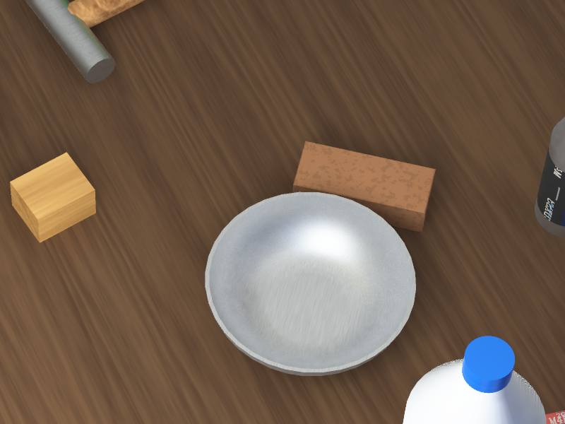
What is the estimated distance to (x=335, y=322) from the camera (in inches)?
72.21

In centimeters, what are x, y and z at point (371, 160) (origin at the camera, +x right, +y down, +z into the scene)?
(6.7, -3.9, 188.4)

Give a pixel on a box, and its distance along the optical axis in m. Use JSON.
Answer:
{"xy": [368, 182], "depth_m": 1.873}

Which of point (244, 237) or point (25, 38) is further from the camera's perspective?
point (25, 38)

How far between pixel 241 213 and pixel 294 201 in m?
0.043

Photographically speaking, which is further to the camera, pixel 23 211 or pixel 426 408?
pixel 23 211

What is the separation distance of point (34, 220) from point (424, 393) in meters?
0.437

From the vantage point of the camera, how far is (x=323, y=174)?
1.876 metres

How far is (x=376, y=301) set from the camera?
6.031 feet

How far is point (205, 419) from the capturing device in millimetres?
1791

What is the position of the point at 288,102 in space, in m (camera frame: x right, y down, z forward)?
(0.005, -0.085, 1.945)

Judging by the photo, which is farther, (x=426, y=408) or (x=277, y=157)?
(x=277, y=157)

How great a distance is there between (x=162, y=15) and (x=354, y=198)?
241mm

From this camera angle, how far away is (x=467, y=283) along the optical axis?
1862 millimetres

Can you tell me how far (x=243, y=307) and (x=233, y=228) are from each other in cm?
5.8

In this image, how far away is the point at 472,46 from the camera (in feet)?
6.504

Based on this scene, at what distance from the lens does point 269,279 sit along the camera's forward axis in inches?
72.89

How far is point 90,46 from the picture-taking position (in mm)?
1934
